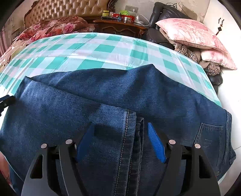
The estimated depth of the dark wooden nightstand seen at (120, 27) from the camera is 29.1 inches.
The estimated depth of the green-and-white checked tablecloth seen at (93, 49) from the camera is 9.8 inches.
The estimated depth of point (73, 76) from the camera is 6.0 inches.
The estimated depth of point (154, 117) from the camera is 5.2 inches.
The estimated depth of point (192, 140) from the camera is 4.5 inches.
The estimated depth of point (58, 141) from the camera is 3.8 inches.
